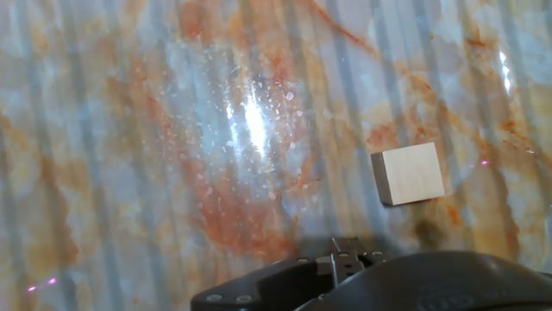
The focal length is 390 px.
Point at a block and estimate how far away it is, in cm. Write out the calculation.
Location: (407, 169)
Edge pixels: (376, 180), (439, 168)
Apparent size = sqrt((439 - 376)^2 + (180 - 168)^2) = 64 px
True size: about 5.9 cm
Distance from the camera = focal length * true size / apparent size = 390 * 5.9 / 64 = 36.0 cm
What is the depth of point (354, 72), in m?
0.41
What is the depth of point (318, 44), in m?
0.41
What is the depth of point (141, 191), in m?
0.40
